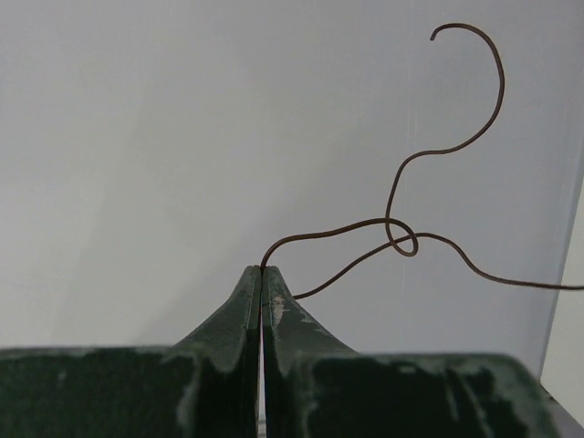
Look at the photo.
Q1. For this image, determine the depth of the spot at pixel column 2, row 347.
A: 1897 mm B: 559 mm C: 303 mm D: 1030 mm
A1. B

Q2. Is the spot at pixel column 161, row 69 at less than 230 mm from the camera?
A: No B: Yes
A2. A

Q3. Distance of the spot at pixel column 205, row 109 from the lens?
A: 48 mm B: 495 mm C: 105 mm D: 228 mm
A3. B

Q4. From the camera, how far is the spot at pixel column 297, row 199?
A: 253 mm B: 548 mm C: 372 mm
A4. B

